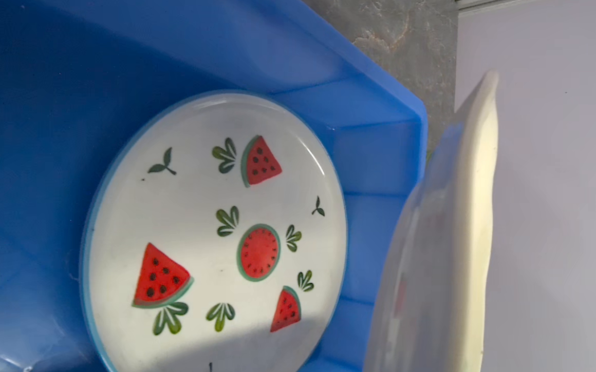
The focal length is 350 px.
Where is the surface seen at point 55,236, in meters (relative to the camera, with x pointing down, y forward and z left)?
(0.025, 0.193, 0.112)

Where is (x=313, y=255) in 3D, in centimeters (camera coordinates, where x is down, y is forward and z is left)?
(5.8, 30.5, -1.5)

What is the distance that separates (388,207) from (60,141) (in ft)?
0.721

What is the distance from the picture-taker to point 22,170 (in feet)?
0.608

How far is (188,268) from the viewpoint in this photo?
228 millimetres

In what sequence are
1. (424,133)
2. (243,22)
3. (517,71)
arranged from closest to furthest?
(243,22)
(424,133)
(517,71)

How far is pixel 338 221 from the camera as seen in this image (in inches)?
12.55

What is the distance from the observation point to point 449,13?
60.1 cm

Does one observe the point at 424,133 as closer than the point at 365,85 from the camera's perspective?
No

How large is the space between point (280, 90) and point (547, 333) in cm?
66.3

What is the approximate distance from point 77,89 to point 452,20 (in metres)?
0.611

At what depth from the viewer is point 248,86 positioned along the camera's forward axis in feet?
0.843

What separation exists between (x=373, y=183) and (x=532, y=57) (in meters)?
0.510

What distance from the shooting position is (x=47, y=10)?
19.2 cm

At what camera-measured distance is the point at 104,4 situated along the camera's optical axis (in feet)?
0.601

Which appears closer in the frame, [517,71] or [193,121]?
[193,121]

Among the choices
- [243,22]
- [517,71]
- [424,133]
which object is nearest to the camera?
[243,22]

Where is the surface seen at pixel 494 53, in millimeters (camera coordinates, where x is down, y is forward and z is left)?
(-240, 634, -379)

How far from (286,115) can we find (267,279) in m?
0.116

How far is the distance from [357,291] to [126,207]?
0.195 m

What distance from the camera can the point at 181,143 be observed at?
0.735 feet

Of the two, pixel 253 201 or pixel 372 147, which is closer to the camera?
pixel 253 201

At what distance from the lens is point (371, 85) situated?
0.237m
